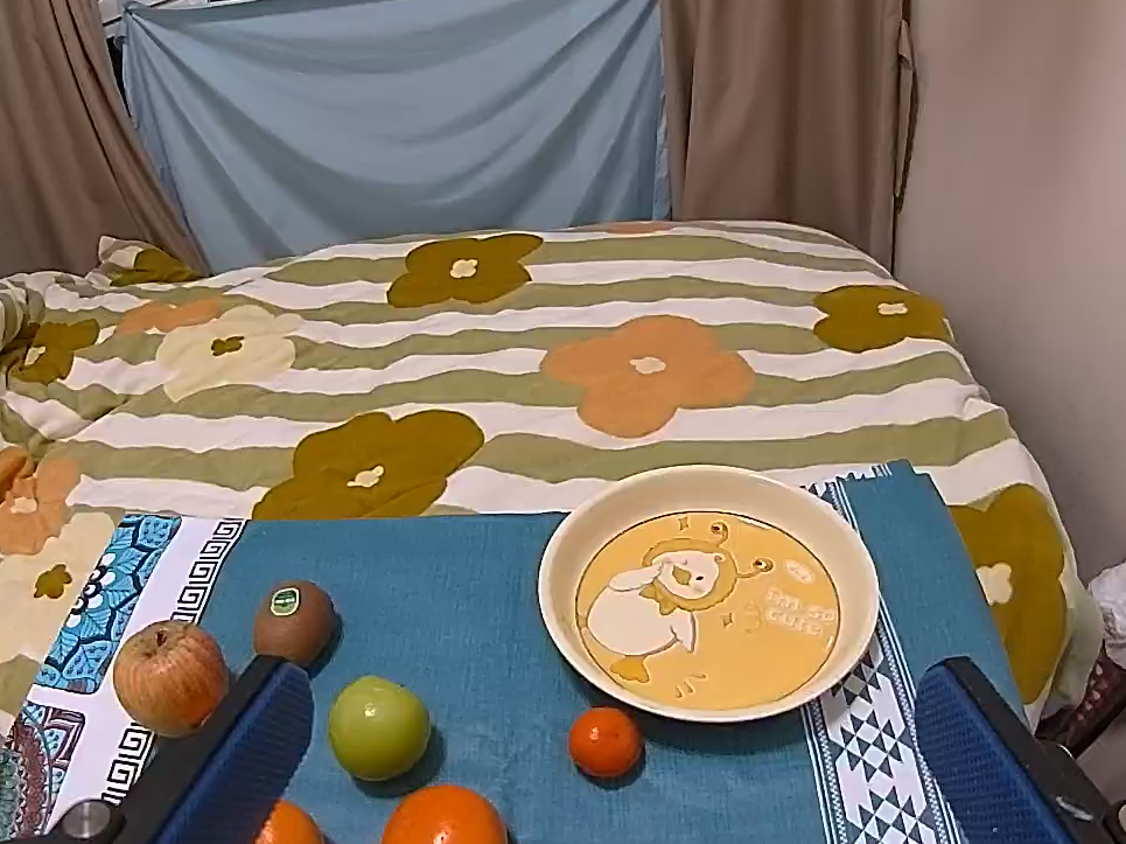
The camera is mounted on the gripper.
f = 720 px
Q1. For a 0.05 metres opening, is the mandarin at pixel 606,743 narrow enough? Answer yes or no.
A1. yes

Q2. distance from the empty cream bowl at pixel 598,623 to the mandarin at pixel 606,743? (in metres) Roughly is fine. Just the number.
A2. 0.10

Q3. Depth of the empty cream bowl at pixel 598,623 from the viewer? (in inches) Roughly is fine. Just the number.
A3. 17

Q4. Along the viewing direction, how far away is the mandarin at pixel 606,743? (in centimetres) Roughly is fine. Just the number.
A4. 34

